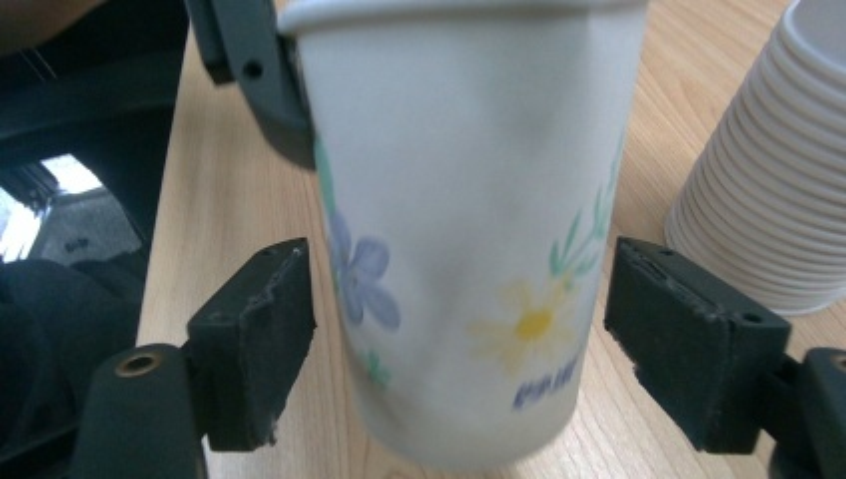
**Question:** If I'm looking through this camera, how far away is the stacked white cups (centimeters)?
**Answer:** 15.0

